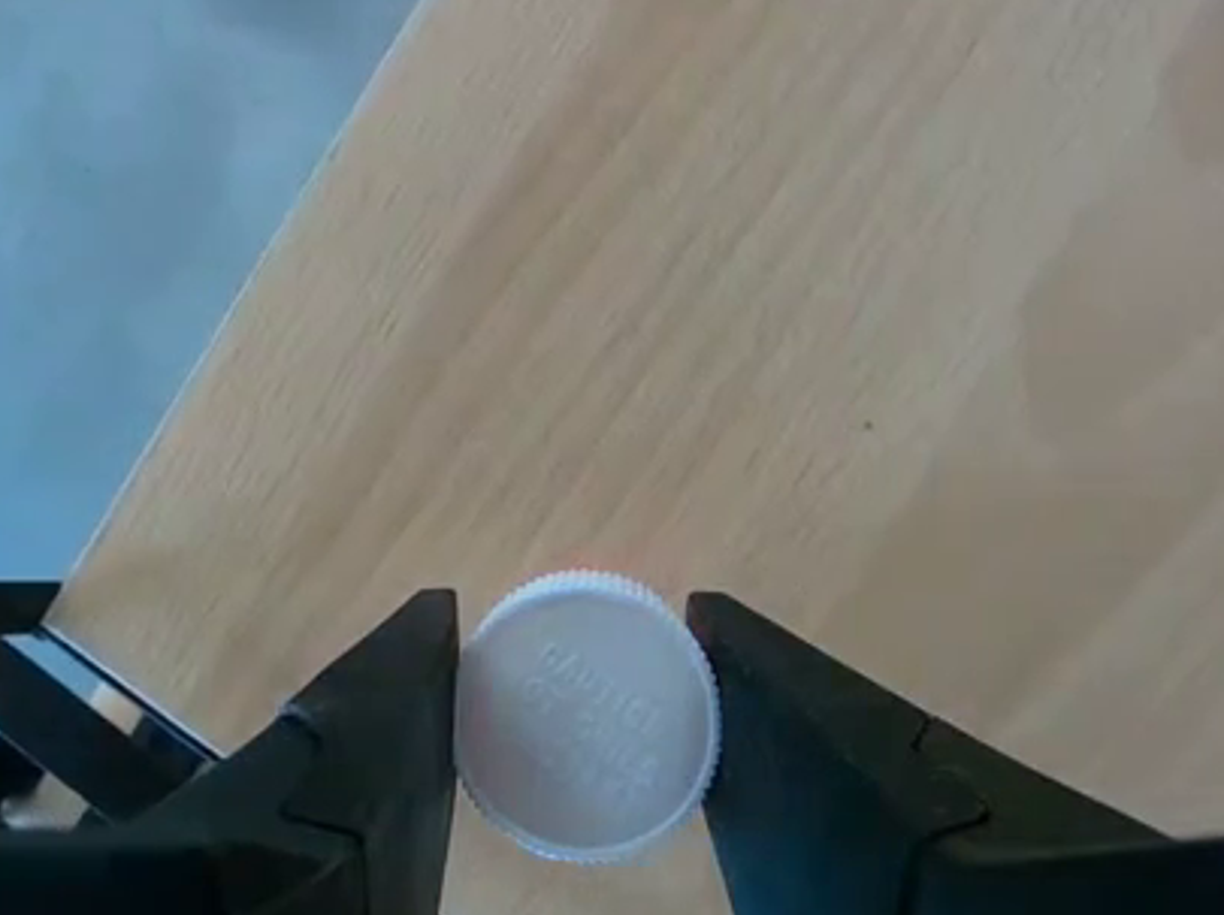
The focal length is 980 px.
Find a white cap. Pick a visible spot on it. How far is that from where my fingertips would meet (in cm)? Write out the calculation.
Where the fingertips would meet: at (589, 640), depth ~ 11.0 cm
White cap: at (590, 708), depth ~ 9.2 cm
Ahead = object depth - fingertip depth = 9.2 - 11.0 = -1.8 cm
Right of the fingertips ~ -0.1 cm
Down from the fingertips ~ 0.3 cm
Distance = sqrt(ahead**2 + right**2 + down**2) = sqrt((-1.8)**2 + (-0.1)**2 + 0.3**2) = 1.8 cm
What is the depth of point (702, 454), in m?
0.159
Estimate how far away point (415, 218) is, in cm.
17.1
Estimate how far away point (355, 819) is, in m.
0.060
